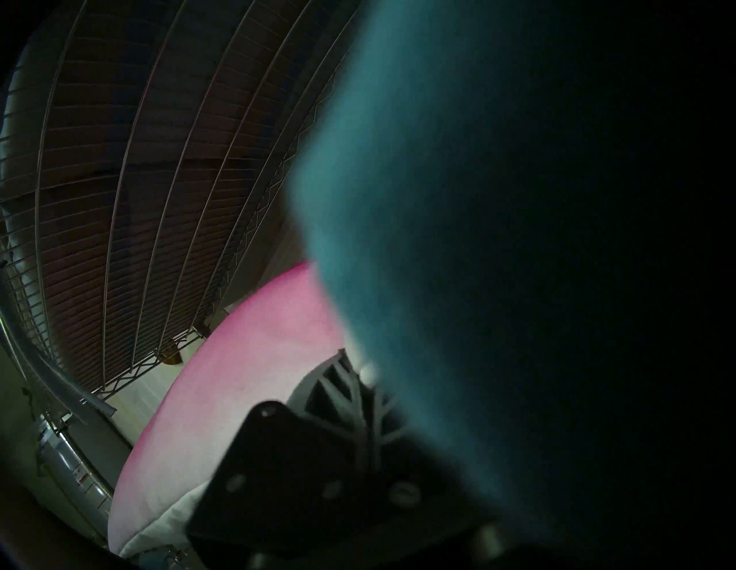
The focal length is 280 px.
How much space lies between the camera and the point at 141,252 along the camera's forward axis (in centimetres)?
40.5

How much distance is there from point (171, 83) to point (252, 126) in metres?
0.17

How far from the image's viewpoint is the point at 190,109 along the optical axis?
30.6 cm

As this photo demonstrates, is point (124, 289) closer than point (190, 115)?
No

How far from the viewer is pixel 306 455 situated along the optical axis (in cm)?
6.1

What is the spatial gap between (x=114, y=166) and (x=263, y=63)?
23.6 centimetres

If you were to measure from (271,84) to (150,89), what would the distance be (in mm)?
195

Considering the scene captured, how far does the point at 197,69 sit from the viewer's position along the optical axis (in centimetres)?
27.1

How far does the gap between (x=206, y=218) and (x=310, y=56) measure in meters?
0.33

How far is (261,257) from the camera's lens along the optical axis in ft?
2.37

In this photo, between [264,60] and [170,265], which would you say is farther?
[170,265]

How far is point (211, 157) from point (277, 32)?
0.20 meters

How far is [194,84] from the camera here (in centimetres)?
28.4

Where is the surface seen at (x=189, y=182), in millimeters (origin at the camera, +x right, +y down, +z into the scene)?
(-264, -148, 395)

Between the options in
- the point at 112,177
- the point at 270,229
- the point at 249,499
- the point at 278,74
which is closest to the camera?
the point at 249,499

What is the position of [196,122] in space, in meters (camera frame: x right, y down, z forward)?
(-0.218, -0.204, 0.329)

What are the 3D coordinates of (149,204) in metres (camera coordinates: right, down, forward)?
(-0.302, -0.106, 0.358)

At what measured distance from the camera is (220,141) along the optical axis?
0.39m

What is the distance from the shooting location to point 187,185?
39.6 centimetres

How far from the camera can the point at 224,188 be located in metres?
0.47

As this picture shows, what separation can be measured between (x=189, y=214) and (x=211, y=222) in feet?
0.21

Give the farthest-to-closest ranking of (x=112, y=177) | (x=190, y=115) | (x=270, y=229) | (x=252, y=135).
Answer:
(x=270, y=229) → (x=252, y=135) → (x=190, y=115) → (x=112, y=177)

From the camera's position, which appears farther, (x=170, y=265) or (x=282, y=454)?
(x=170, y=265)
